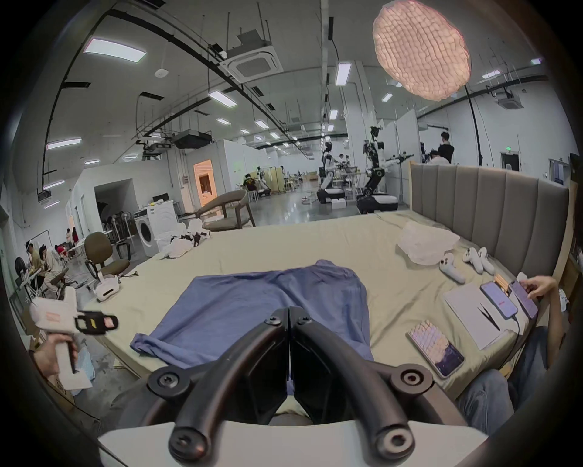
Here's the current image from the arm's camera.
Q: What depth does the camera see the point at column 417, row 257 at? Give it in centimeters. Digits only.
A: 50.7
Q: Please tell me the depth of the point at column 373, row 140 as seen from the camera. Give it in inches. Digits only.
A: 93.5
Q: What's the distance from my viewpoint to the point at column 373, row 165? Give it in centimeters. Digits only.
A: 251.6
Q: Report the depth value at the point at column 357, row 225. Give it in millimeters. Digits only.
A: 1004
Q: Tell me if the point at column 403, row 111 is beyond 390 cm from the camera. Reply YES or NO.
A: YES.
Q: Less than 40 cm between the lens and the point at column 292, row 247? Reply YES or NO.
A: NO.
